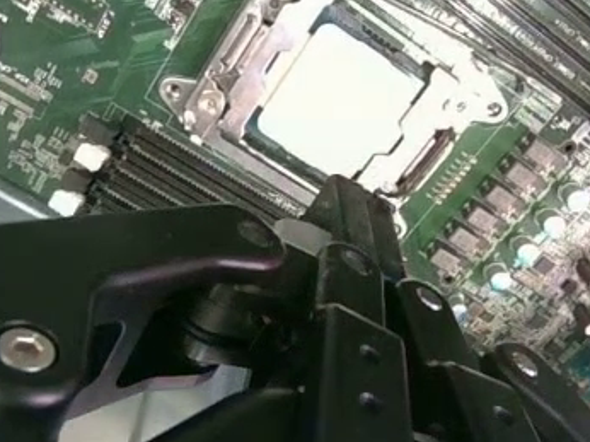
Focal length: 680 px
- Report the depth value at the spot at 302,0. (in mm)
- In this image, the depth of the spot at 302,0 is roughly 215mm.
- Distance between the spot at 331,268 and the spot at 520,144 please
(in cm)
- The estimated distance from the spot at 520,144 to the spot at 331,268 is 15.0cm.
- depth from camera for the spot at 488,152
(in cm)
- The distance between the lens and the spot at 488,152 is 24.5cm.
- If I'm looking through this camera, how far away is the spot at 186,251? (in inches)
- From the lens, the spot at 186,251 is about 4.0in away.
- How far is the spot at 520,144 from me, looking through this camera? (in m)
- Relative to the camera, the spot at 520,144 sits at a depth of 0.242m.
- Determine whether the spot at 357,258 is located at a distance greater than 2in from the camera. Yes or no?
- yes
